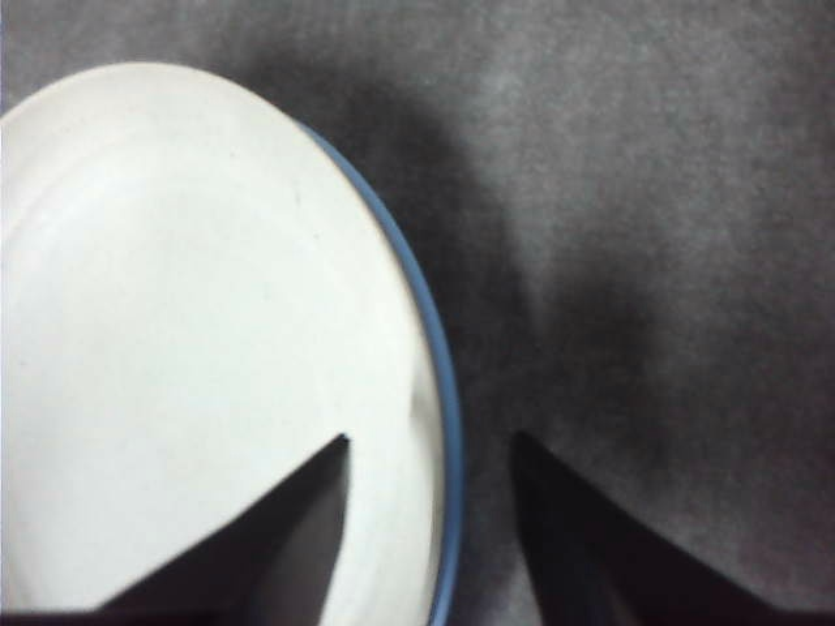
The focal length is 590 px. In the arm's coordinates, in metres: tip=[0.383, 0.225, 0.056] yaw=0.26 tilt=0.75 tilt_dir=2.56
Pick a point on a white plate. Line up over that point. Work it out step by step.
White plate: pixel (182, 326)
Where the gripper would land: (432, 452)
Error right in the image ≈ -0.089 m
Error up in the image ≈ 0.032 m
Image right, in the arm's axes = (cos(yaw), sin(yaw)) = (cos(0.26), sin(0.26)) = (0.966, 0.257)
Image up, in the arm's axes = (-sin(yaw), cos(yaw)) = (-0.257, 0.966)
Move = error right × image right + error up × image up = -0.089 × (0.966, 0.257) + 0.032 × (-0.257, 0.966) = (-0.094, 0.008) m
Goal = tip + move = (0.383, 0.225) + (-0.094, 0.008) = (0.289, 0.233) m
Length of the move = √((-0.094)² + 0.008²) = 0.094 m
Lined up already (within 0.02 m)? 0.094 ≥ 0.02, so no
